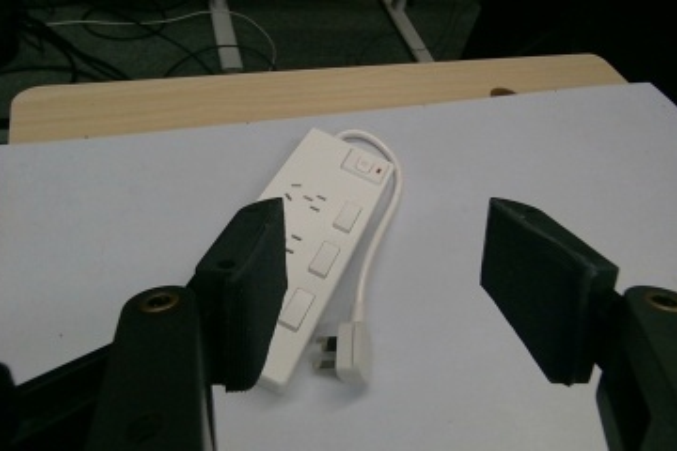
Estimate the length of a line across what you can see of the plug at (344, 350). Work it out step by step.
Real size ≈ 3.5 cm
Edges: (344, 324), (344, 380)
Size in pixels = 380 - 324 = 56 px
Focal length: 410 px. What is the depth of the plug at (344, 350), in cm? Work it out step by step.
Distance = focal length × real size / size in pixels = 410 × 3.5 / 56 = 25.6 cm
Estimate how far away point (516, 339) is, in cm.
32.7
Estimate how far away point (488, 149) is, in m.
0.446
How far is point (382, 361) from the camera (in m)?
0.295
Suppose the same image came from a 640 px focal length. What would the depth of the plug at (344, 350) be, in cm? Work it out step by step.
Distance = focal length × real size / size in pixels = 640 × 3.5 / 56 = 40.0 cm
